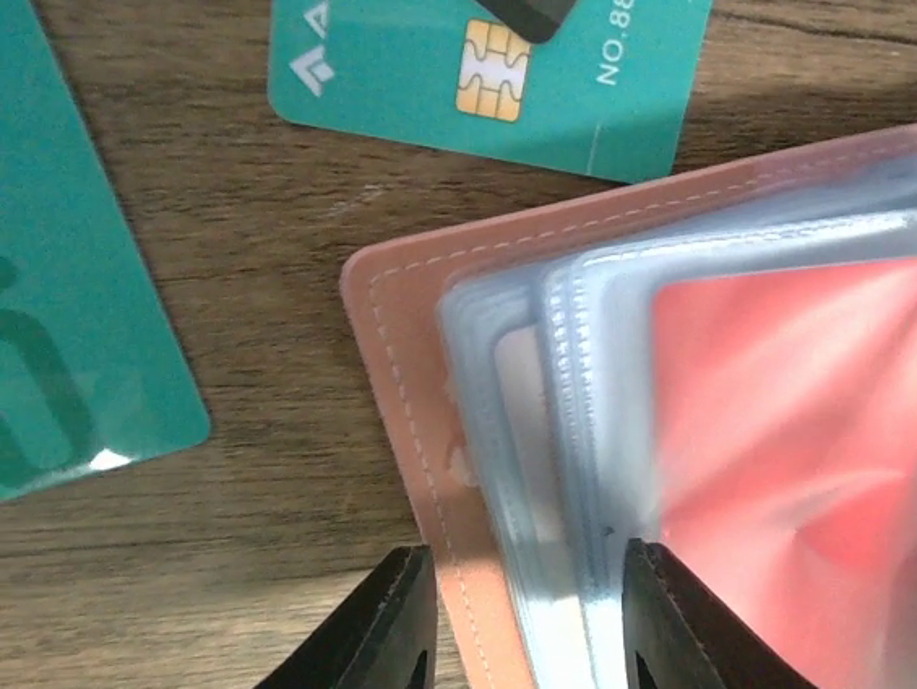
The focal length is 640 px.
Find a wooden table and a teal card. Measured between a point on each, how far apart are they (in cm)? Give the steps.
Wooden table: at (244, 605), depth ≈ 9.9 cm
Teal card: at (487, 52), depth ≈ 8.0 cm
Offset in the image plane ≈ 8.7 cm
Depth offset = 9.9 − 8.0 = 1.9 cm
Distance = √(offset in the image plane² + depth offset²) = √(8.7² + 1.9²) = 8.9 cm
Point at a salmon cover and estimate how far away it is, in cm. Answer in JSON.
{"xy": [408, 379], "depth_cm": 9.0}
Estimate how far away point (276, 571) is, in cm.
9.8
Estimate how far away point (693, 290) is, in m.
0.08
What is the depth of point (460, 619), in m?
0.11
